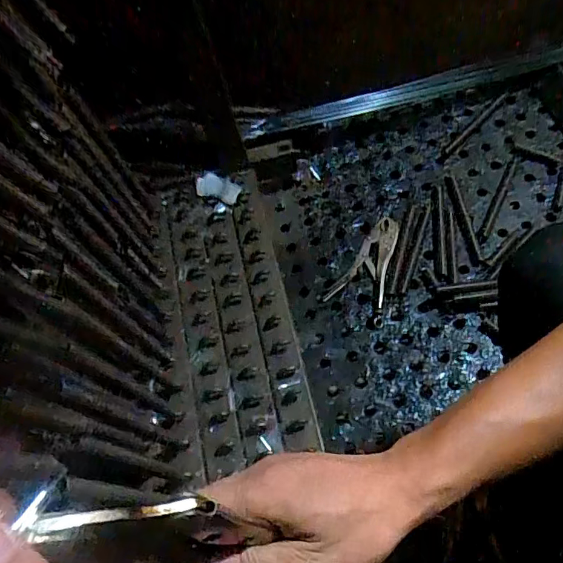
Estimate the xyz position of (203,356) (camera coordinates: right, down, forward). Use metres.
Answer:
(-0.123, 0.123, 0.785)

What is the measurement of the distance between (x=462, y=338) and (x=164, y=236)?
0.564 m

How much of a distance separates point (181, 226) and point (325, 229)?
10.82 inches

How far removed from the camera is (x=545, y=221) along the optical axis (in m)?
0.885

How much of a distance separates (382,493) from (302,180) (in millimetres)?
834

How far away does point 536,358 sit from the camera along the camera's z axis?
29.8cm

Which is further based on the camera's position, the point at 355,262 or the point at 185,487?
the point at 355,262

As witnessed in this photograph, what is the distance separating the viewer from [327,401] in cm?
79.6

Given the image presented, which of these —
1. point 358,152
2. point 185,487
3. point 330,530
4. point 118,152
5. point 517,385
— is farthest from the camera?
point 358,152

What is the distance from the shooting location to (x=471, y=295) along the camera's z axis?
808 mm

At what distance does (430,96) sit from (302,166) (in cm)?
31.4

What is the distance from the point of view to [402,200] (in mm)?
971

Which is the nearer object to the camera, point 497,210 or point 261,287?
point 261,287

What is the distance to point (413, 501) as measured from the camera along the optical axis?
0.263m

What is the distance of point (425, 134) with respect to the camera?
103.7 cm

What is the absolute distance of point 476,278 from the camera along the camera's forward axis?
0.845m

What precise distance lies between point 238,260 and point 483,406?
2.055 feet

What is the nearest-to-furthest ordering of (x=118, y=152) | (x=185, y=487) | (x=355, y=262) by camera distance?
(x=185, y=487) → (x=118, y=152) → (x=355, y=262)

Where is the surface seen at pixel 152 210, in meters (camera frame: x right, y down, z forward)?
(-0.224, -0.124, 0.915)

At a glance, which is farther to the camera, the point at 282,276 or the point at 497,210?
the point at 497,210

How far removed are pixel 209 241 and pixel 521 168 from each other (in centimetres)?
64.8

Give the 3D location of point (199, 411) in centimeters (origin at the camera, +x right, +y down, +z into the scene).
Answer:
(-12.4, 20.1, 74.1)

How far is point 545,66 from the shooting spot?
98.4cm
